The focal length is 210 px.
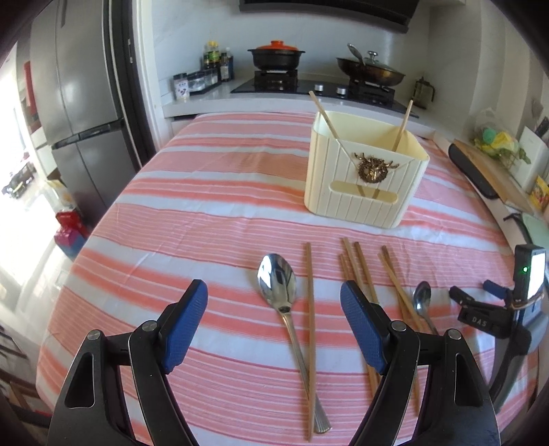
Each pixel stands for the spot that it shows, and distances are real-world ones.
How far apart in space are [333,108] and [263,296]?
627mm

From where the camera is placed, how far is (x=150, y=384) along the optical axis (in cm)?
4.2

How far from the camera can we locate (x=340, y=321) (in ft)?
0.667

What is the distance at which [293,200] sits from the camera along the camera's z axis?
0.336m

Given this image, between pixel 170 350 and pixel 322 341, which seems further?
pixel 322 341

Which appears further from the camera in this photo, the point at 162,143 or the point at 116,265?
the point at 162,143

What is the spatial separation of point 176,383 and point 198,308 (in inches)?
5.47

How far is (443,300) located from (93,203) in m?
1.631

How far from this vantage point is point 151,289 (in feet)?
0.731

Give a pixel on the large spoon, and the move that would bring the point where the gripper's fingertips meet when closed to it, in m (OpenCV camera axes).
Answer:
(278, 284), offset (0.007, 0.026, 0.089)

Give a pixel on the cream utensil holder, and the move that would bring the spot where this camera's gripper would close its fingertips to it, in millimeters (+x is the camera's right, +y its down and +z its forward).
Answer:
(363, 172), offset (112, -102, 108)

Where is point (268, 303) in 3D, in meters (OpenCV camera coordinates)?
(-0.004, 0.083, 0.220)

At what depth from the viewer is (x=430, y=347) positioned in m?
0.057

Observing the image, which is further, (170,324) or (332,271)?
(332,271)

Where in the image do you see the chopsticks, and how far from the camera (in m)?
(363, 274), 0.243 m

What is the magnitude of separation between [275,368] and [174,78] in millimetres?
901

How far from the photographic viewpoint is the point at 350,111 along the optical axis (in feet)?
1.938

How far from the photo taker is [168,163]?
0.418 meters

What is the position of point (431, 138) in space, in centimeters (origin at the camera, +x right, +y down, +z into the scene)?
(59.3, -33.1, 57.9)

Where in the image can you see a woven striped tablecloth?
[212, 192]

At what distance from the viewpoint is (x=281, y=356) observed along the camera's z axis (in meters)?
0.180
